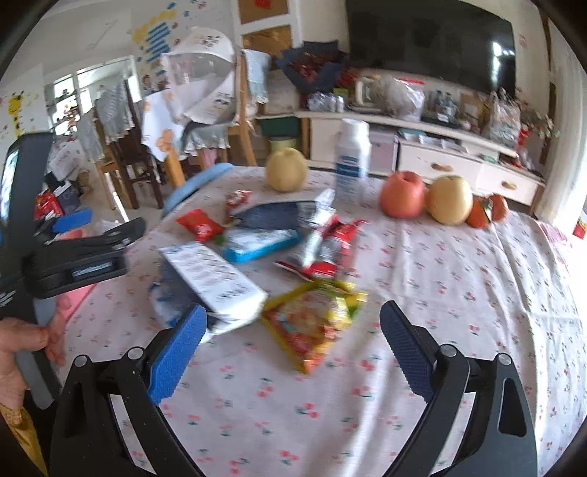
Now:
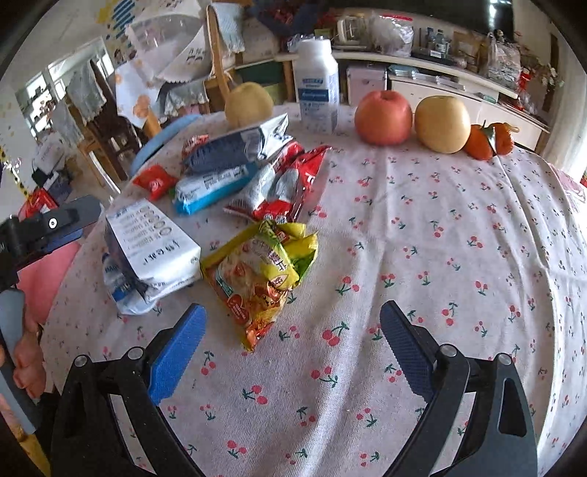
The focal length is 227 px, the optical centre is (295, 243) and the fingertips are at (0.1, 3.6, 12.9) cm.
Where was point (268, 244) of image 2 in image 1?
[330, 296]
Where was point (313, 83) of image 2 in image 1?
[349, 160]
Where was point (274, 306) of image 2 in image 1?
[330, 341]
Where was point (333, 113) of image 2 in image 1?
[361, 188]
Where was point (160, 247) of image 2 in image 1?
[229, 289]
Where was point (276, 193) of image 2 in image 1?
[321, 255]
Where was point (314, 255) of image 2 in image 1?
[357, 306]
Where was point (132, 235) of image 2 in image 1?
[197, 274]
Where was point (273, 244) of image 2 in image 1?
[335, 297]
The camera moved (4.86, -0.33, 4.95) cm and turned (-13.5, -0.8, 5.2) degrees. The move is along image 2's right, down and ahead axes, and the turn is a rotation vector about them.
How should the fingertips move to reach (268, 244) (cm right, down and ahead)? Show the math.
Same point in image 1: (330, 296)
Lens distortion: small
Without the rotation = (330, 296) rotated by (13.5, 0.8, -5.2) degrees = (335, 238)
Shift in x = 335 - 268 = 67 px
Pixels from centre = 335 - 295 = 40 px
Depth = (focal length × move right - pixels from centre × move ahead) / shift = (227 × 4.86 - 40 × 4.95) / 67 = (1103.22 - 198) / 67 = 905.22 / 67 = 13.5 cm
Right of the camera = (x - centre x) × depth / focal length = (268 - 295) × 13.5 / 227 = -1.6 cm
Down from the camera = (y - centre y) × depth / focal length = (244 - 243) × 13.5 / 227 = 0.1 cm
From the fingertips = (right, down, depth) - fingertips = (-1.6, 0.1, 13.5) - (0.1, 3.6, 12.9) = (-1.7, -3.5, 0.6) cm
If I closed now, would that point be between the fingertips? no
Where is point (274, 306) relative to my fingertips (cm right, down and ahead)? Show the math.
Same point in image 1: (330, 341)
Lens distortion: small
Without the rotation = (330, 341) rotated by (13.5, 0.8, -5.2) degrees = (337, 279)
Shift in x = 337 - 274 = 63 px
Pixels from centre = 337 - 295 = 42 px
Depth = (focal length × move right - pixels from centre × move ahead) / shift = (227 × 4.86 - 42 × 4.95) / 63 = (1103.22 - 207.9) / 63 = 895.32 / 63 = 14.2 cm
Right of the camera ≈ -1.3 cm
Down from the camera ≈ 4.1 cm
From the fingertips = (right, down, depth) - fingertips = (-1.3, 4.1, 14.2) - (0.1, 3.6, 12.9) = (-1.4, 0.5, 1.3) cm
If I closed now, would that point be between the fingertips? maybe
